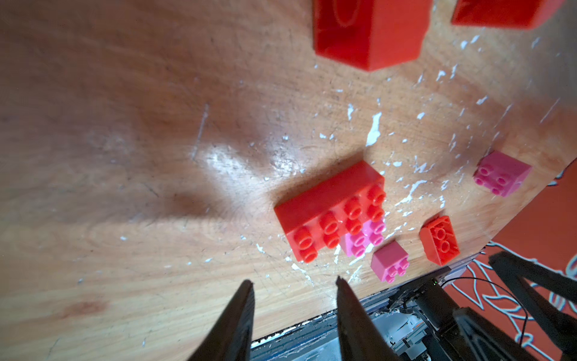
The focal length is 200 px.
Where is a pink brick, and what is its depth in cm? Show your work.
Location: (389, 263)
Edge pixels: (375, 273), (406, 252)
Size in the image = √((406 − 375)² + (273 − 252)²) = 37 px
Physical size ≈ 4.0 cm
Depth = focal length × physical size / size in the image = 200 × 4.0 / 37 = 21.6 cm
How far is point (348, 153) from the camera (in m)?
0.117
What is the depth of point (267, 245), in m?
0.132
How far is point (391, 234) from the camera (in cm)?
21.2
